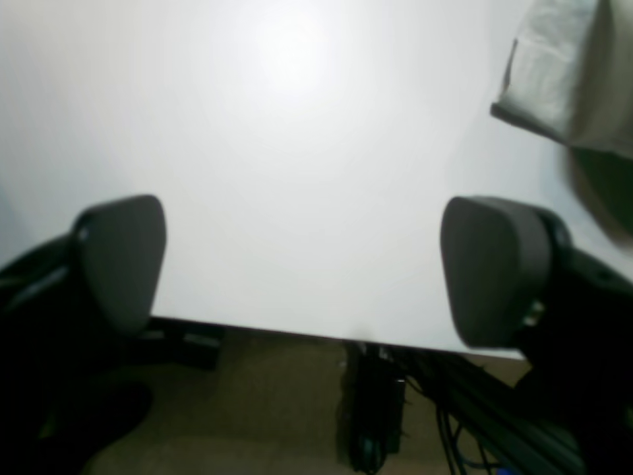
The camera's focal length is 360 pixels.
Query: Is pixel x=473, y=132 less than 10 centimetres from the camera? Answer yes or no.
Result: no
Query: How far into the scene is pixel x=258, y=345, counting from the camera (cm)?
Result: around 94.7 centimetres
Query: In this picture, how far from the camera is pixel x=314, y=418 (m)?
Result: around 0.962 metres
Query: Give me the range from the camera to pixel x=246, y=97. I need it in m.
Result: around 0.198 metres
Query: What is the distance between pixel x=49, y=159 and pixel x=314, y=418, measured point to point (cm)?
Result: around 94.9 centimetres
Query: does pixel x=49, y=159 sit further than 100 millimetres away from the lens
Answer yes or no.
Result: yes
